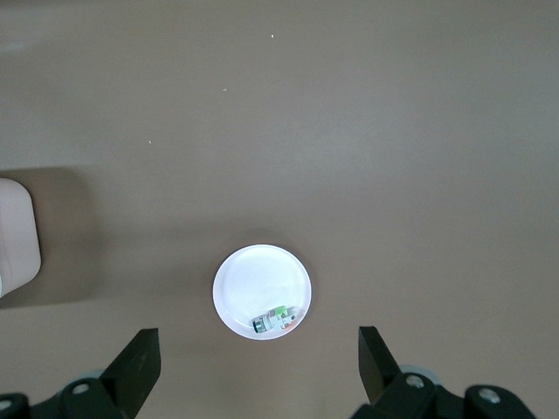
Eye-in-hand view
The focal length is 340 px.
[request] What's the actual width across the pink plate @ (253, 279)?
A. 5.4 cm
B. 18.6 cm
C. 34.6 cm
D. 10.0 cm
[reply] B
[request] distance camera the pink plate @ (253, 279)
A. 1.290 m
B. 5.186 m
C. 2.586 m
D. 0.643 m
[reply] D
